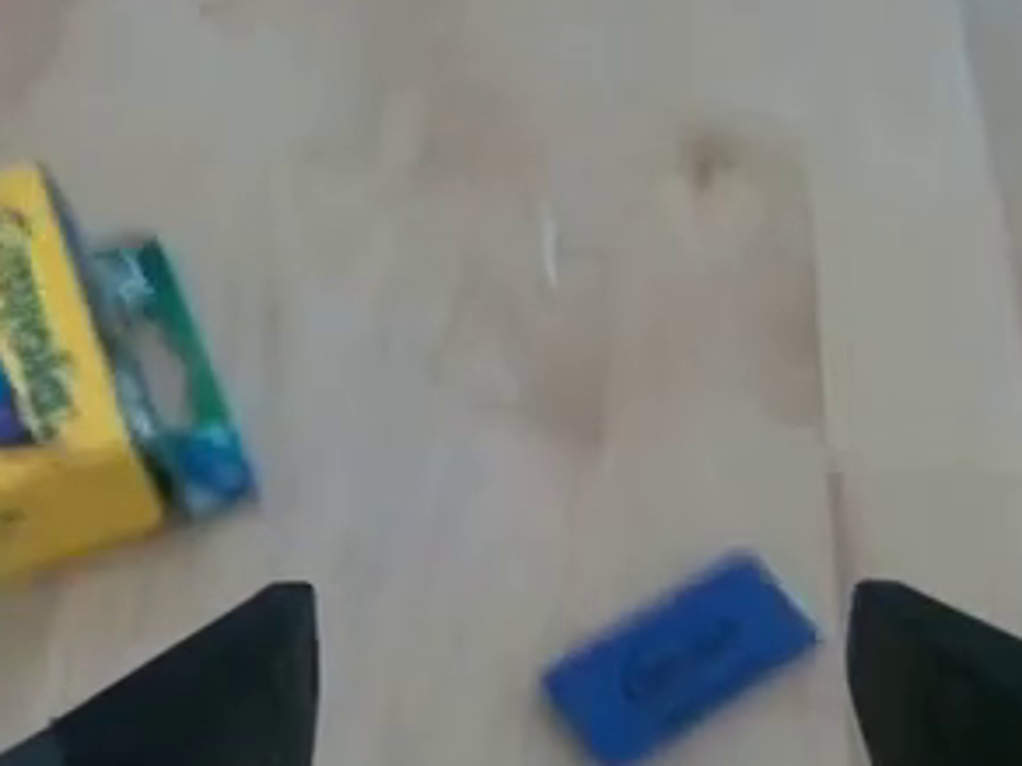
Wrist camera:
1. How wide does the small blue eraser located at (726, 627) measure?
2.0 centimetres
